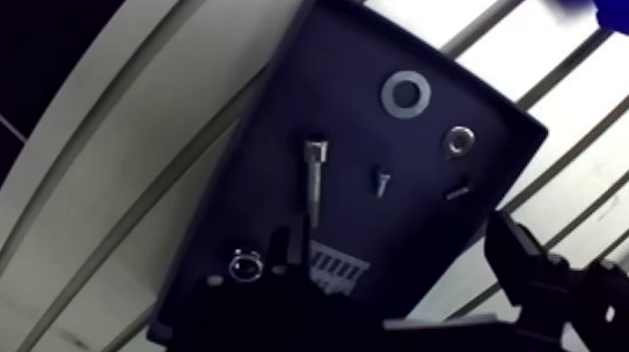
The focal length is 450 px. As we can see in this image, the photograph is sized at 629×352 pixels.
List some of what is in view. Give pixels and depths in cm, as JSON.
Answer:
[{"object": "nut", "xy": [459, 139], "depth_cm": 21.4}, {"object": "white label", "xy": [327, 266], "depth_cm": 24.5}, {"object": "tiny screw", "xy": [381, 176], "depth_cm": 21.5}, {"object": "dark tray", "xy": [297, 97], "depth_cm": 20.0}, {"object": "flat washer", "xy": [406, 95], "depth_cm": 20.2}]

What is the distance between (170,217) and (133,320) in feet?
0.295

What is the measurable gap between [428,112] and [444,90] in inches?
0.53

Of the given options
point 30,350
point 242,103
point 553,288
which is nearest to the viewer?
point 553,288

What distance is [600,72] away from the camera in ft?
0.682

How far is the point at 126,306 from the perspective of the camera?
26.0 cm

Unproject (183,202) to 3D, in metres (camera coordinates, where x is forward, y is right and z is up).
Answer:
(0.229, -0.069, -0.014)

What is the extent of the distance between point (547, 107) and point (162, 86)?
0.199m

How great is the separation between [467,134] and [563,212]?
0.326 ft

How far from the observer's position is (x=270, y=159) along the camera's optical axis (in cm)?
21.3

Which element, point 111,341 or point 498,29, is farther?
point 111,341

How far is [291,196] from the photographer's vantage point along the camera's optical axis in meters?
0.223

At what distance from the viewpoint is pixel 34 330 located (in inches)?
11.01

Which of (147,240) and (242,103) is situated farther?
(147,240)

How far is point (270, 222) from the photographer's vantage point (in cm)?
23.0

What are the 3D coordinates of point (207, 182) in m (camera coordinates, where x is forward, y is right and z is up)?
(0.224, -0.055, -0.003)

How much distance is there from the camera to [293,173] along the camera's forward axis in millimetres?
218

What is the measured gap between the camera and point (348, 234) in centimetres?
23.6
